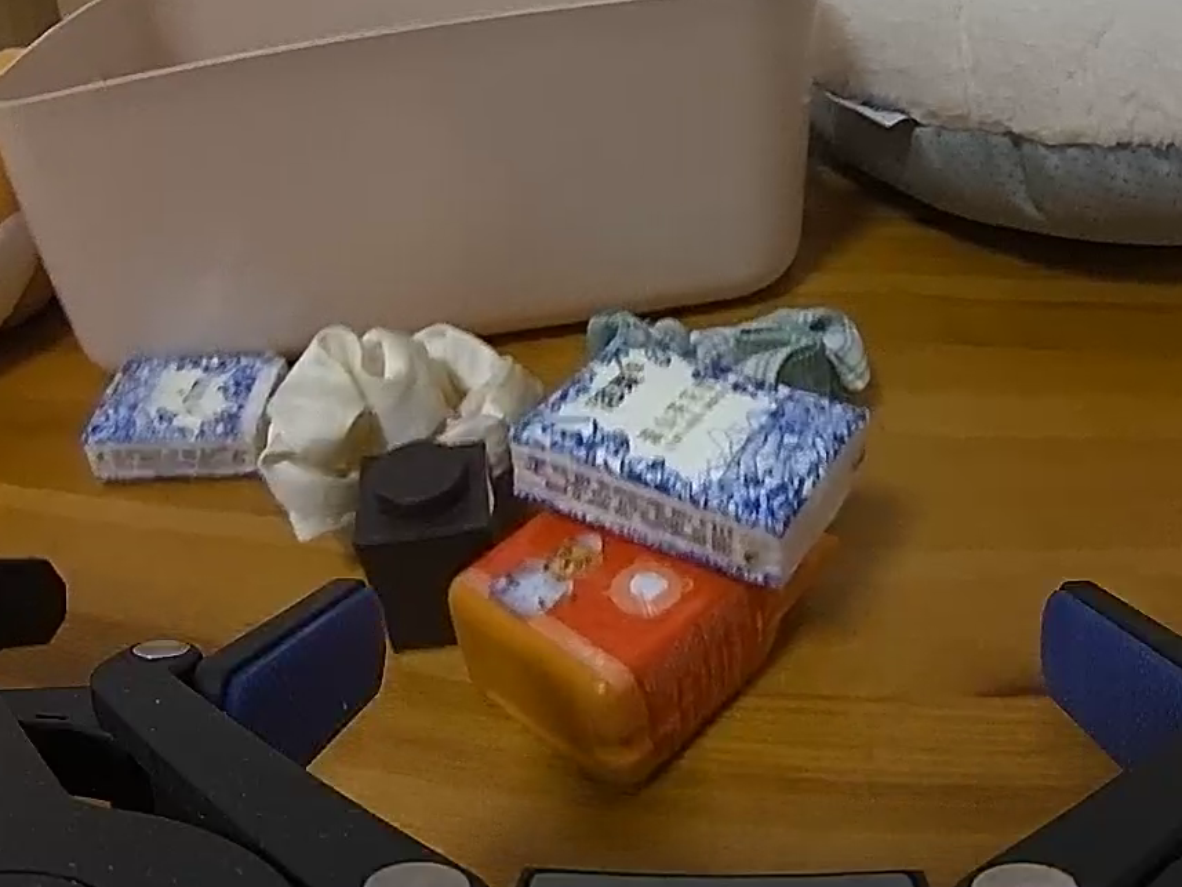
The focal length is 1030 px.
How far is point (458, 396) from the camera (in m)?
0.276
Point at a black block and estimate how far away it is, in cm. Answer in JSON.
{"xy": [429, 524], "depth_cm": 22.2}
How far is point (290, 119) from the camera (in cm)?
27.7
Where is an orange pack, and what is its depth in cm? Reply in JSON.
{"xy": [629, 628], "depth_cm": 19.7}
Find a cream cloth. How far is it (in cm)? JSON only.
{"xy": [381, 400], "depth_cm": 24.9}
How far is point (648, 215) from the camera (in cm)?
32.7
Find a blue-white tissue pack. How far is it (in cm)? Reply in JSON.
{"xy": [181, 414], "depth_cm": 29.1}
